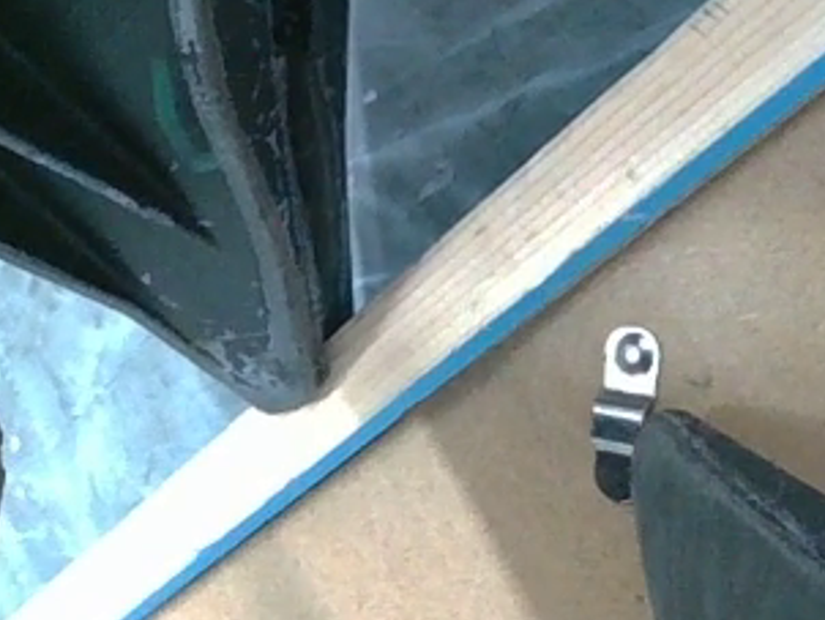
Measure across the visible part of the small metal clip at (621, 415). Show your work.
Actual size ≈ 2.3 cm
Endpoints: (608, 494), (638, 325)
Size in pixels = √((638 − 608)² + (494 − 325)²) = 172 px
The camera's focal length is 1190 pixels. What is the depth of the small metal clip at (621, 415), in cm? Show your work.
Distance from the camera = focal length × actual size / size in pixels = 1190 × 2.3 / 172 = 15.9 cm
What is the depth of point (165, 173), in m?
0.148
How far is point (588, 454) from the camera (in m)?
0.160
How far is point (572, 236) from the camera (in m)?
0.151
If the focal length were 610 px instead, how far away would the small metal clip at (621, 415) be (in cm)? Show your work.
Distance from the camera = focal length × actual size / size in pixels = 610 × 2.3 / 172 = 8.2 cm
